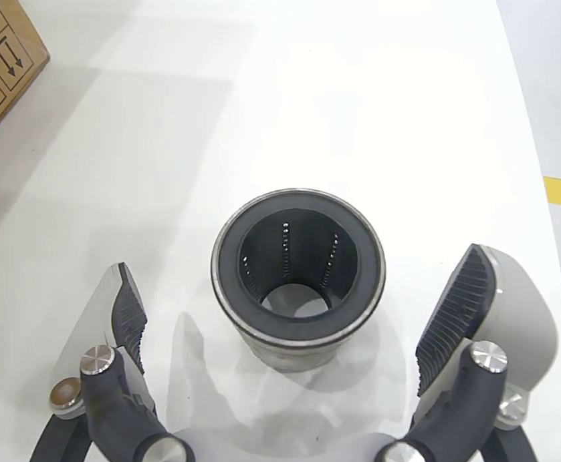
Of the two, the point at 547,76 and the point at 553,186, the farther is the point at 547,76.
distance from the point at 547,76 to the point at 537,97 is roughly 15 centimeters
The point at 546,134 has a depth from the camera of 105 centimeters.
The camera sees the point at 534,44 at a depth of 126 centimeters.
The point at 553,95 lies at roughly 113 centimeters from the camera.
